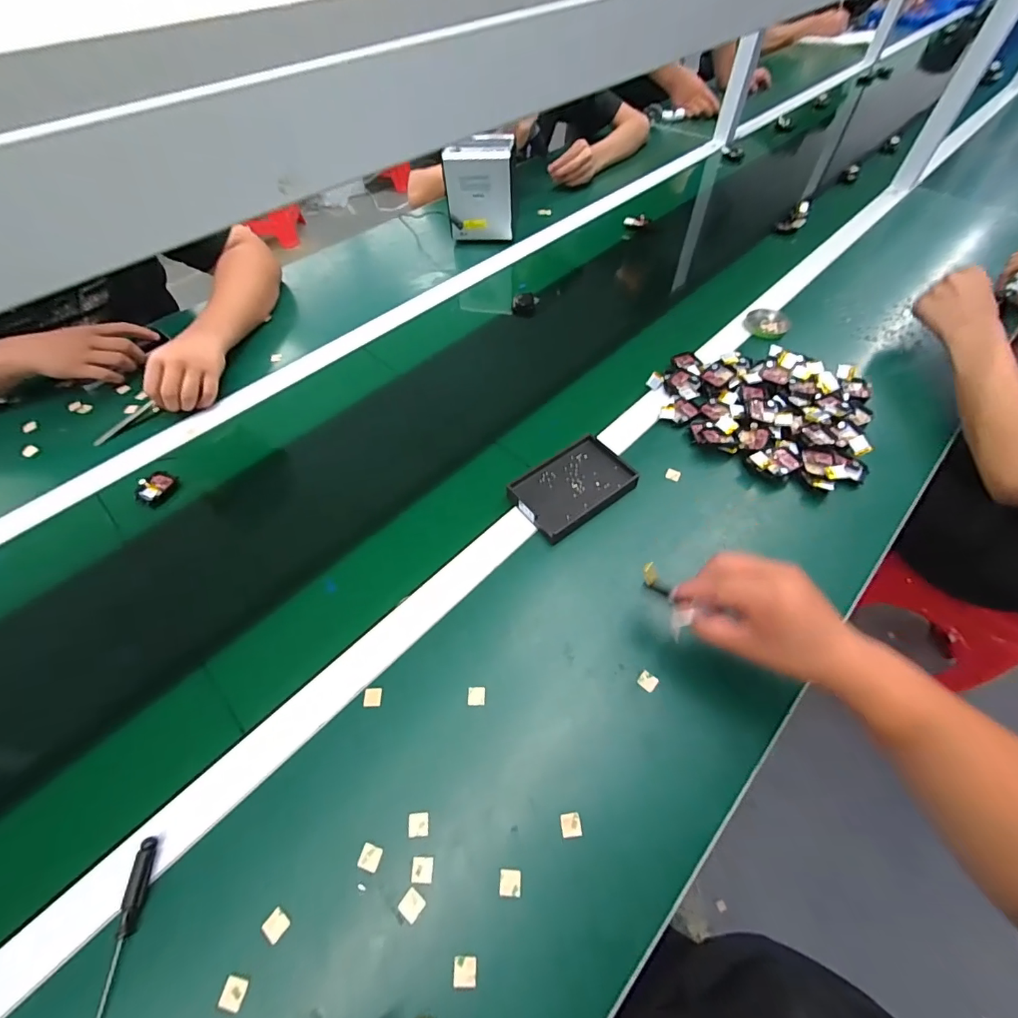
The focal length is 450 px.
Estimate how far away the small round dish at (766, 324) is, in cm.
72.2
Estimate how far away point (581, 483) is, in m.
0.532
